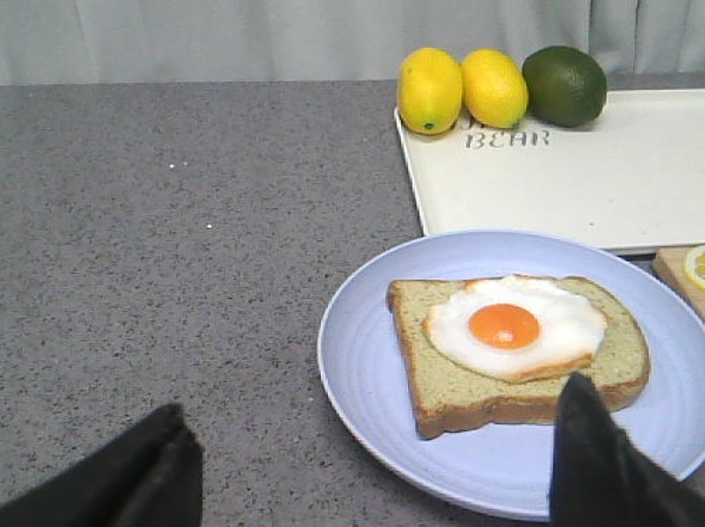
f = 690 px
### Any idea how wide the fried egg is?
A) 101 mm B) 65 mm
A) 101 mm

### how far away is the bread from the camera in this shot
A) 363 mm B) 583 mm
A) 363 mm

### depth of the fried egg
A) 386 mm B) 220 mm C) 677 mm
A) 386 mm

